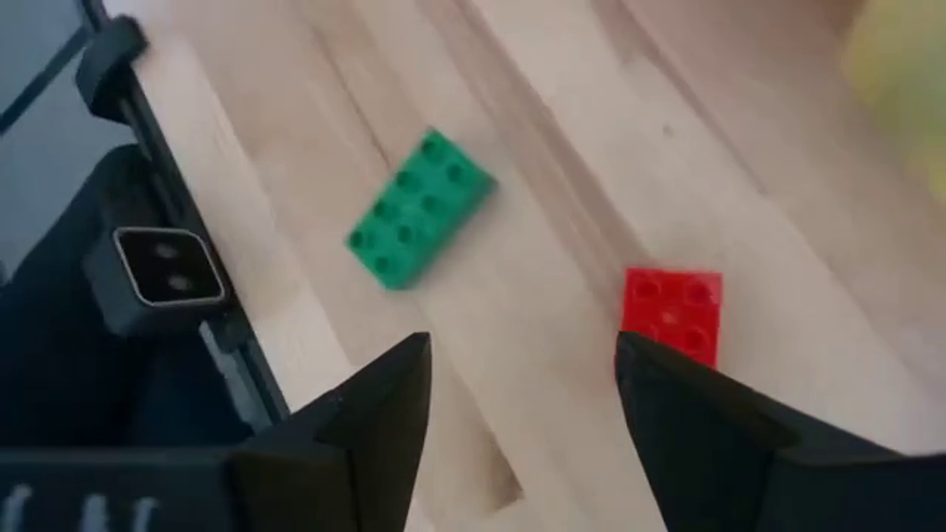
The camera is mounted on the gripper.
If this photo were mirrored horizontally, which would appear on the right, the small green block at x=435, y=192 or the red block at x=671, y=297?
the small green block

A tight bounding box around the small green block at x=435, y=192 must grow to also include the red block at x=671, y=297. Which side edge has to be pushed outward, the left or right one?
right

